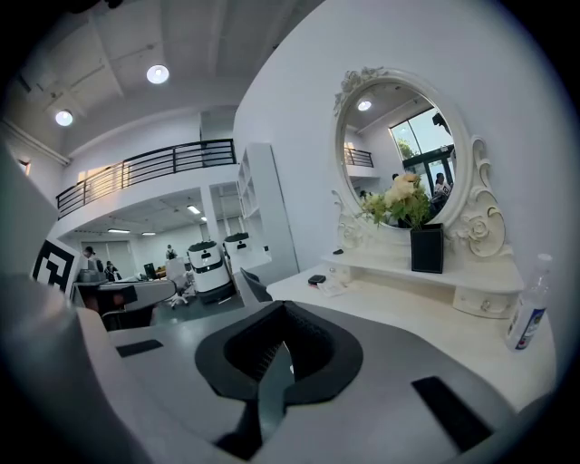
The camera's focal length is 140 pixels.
In this photo, of the spot at (336,193) and the spot at (245,239), the more distant one is the spot at (245,239).
The spot at (163,181) has a depth from the camera of 7.6 feet.
The photo places the spot at (195,219) at a depth of 12.3 feet.
Weighing the spot at (239,126) against the spot at (207,196) for camera distance, the nearer is the spot at (239,126).
